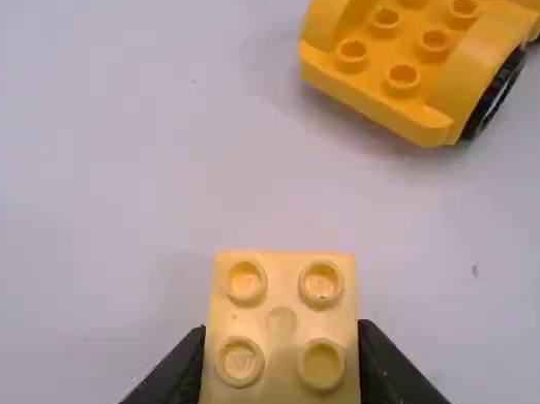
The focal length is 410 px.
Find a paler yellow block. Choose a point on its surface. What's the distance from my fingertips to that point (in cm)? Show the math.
Where the fingertips would meet: pixel (283, 345), depth ≈ 9.5 cm
Paler yellow block: pixel (279, 380), depth ≈ 8.1 cm
Ahead = object depth - fingertip depth = 8.1 - 9.5 = -1.4 cm
Right of the fingertips ≈ -0.1 cm
Down from the fingertips ≈ 0.2 cm
Straight-line distance = sqrt(ahead^2 + right^2 + down^2) = sqrt((-1.4)^2 + (-0.1)^2 + 0.2^2) = 1.4 cm
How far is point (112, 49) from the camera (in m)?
0.159
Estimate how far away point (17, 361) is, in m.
0.109
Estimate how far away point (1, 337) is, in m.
0.112
